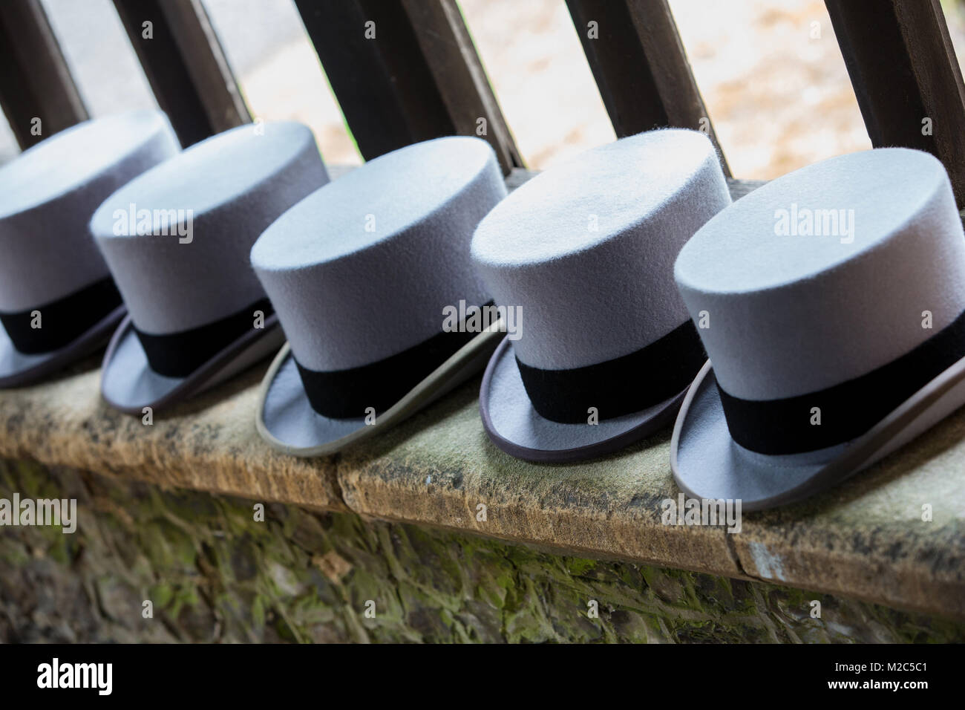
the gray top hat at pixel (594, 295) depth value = 99.4 centimetres
